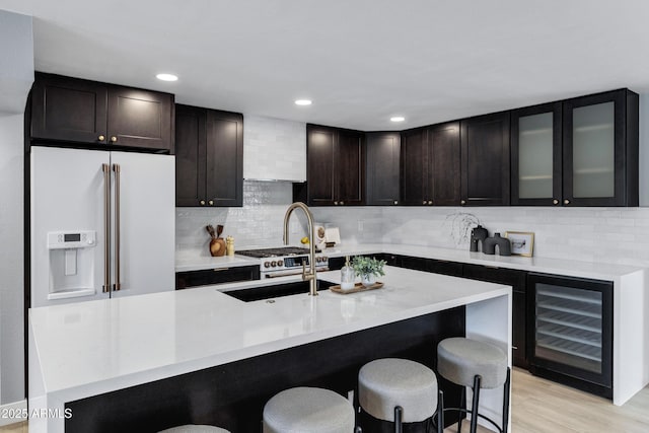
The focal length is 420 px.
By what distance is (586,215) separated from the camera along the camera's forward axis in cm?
389

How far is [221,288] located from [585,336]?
2880 mm

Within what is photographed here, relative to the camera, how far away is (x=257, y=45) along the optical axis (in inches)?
98.0

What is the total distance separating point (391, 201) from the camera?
5.24m

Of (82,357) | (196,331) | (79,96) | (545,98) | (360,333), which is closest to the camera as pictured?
(82,357)

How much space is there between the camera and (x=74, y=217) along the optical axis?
2.92 m

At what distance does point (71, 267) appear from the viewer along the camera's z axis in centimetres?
295

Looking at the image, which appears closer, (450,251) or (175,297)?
(175,297)

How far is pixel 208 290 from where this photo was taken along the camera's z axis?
2.39m

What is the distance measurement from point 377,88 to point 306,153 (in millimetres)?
1506

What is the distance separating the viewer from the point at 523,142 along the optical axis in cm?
402

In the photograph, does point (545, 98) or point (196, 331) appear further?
point (545, 98)

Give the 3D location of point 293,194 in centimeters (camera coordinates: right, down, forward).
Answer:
(-37, -27, 501)

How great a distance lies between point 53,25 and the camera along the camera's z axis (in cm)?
220

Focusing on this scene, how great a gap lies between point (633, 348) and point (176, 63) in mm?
3968

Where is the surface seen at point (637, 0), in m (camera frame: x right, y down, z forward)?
(1.45, -1.00, 1.95)

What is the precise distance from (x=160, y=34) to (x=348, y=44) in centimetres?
106

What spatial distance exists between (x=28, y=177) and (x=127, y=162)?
66 centimetres

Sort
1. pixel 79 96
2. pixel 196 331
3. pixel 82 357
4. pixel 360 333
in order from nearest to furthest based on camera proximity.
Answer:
1. pixel 82 357
2. pixel 196 331
3. pixel 360 333
4. pixel 79 96

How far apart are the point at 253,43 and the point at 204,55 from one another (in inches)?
15.7

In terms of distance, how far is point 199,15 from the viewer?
6.91ft

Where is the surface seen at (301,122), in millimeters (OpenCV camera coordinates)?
(-256, -1058, 4711)

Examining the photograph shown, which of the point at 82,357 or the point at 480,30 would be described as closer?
the point at 82,357
